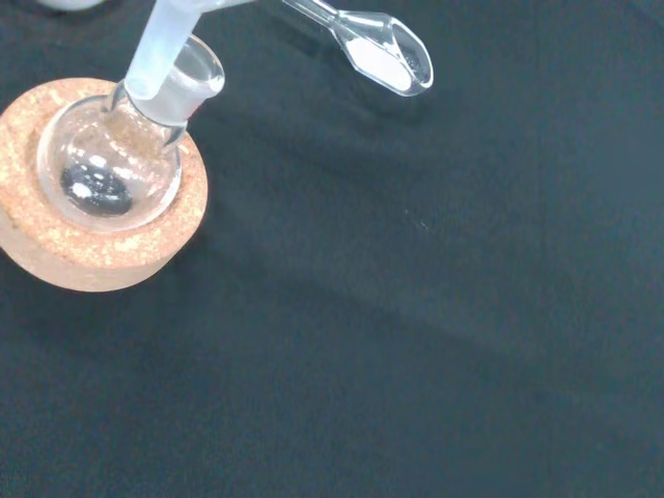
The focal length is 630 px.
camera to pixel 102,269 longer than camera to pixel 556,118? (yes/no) No
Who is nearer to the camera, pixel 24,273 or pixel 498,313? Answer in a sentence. The nearer to the camera, of pixel 24,273 and pixel 498,313, is pixel 24,273.
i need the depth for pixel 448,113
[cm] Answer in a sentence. The z-distance from the camera to pixel 448,113 is 40.8 cm.
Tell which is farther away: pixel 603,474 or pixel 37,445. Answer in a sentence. Between pixel 603,474 and pixel 37,445, the object deeper in the scene is pixel 603,474.
